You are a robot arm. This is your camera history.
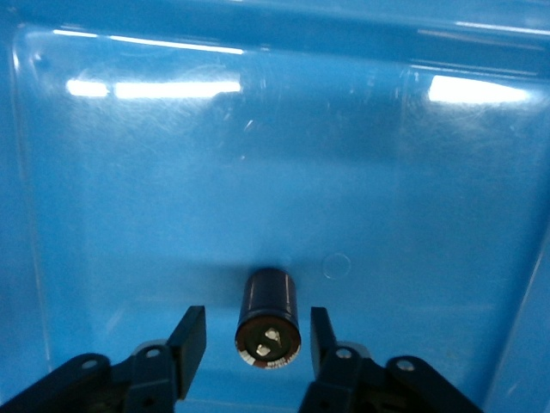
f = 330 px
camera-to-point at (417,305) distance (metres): 0.199
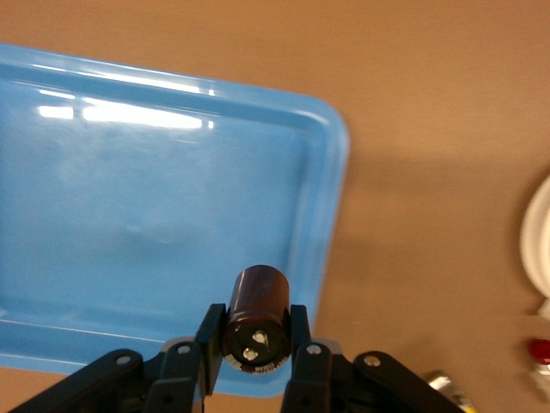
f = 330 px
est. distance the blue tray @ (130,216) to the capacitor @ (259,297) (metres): 0.193
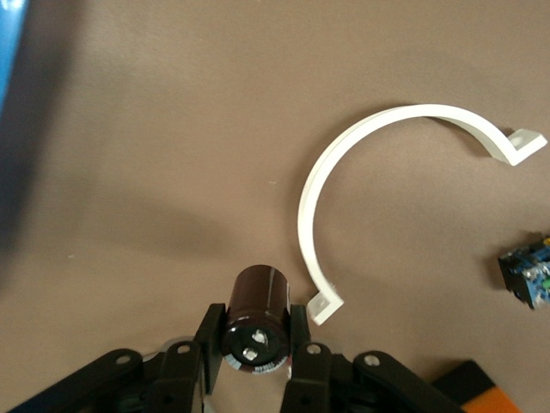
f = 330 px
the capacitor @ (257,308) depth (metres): 0.139
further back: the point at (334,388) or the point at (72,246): point at (72,246)
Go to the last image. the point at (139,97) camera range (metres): 0.216
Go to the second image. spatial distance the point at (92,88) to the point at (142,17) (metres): 0.068
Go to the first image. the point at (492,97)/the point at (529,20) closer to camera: point at (529,20)
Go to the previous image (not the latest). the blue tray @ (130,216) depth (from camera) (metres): 0.291
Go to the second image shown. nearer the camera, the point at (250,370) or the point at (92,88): point at (250,370)
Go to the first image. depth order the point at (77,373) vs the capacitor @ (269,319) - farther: capacitor @ (269,319)
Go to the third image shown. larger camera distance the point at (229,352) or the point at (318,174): point at (318,174)
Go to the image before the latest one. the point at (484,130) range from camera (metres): 0.289
